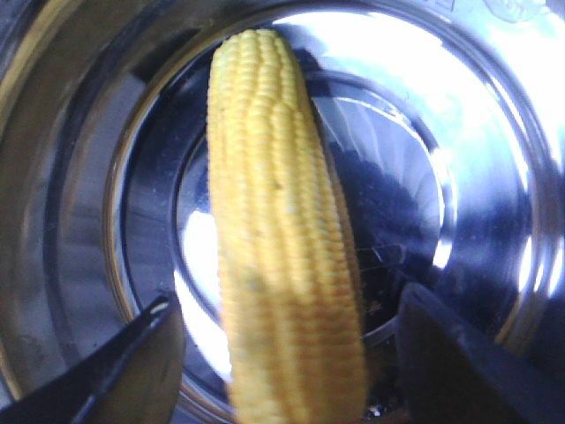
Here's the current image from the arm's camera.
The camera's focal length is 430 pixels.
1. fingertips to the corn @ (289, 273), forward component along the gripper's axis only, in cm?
2.7 cm.
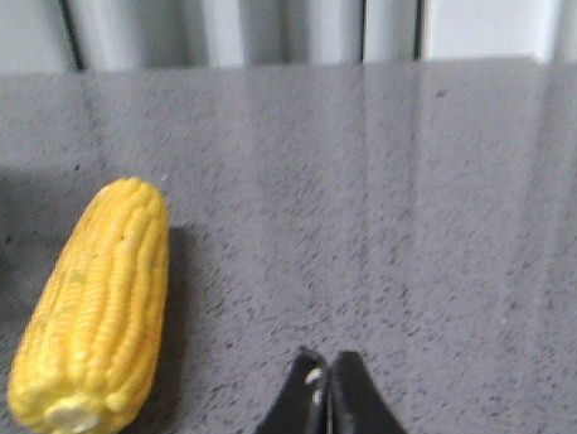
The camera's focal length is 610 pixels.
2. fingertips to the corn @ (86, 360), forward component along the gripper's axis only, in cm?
9.2 cm.
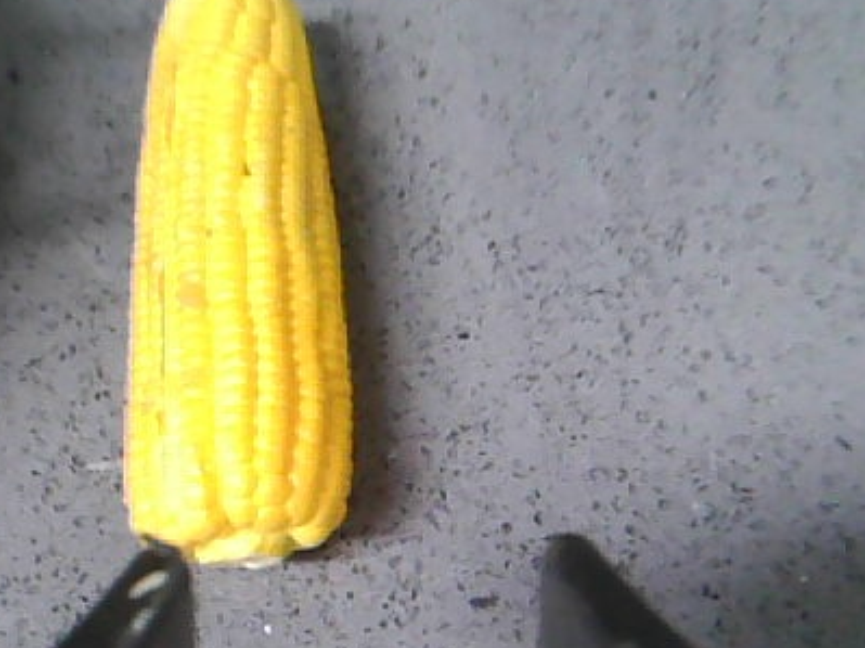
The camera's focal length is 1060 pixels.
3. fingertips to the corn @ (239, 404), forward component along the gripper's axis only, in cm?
10.3 cm.
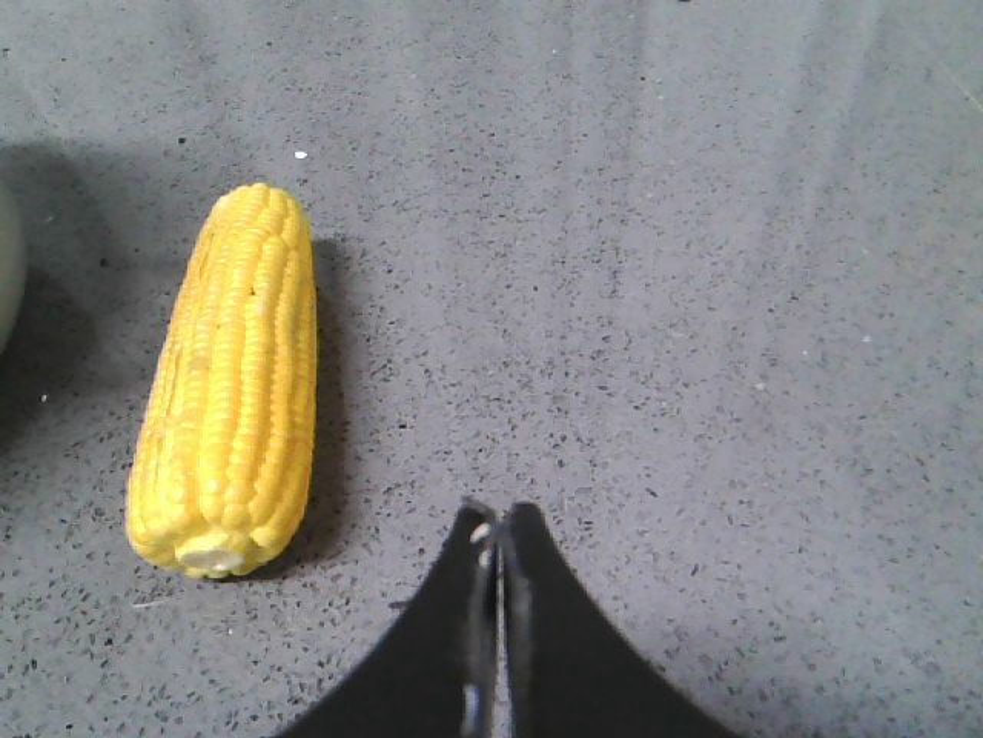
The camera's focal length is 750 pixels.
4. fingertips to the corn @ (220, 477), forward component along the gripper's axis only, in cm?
8.5 cm.
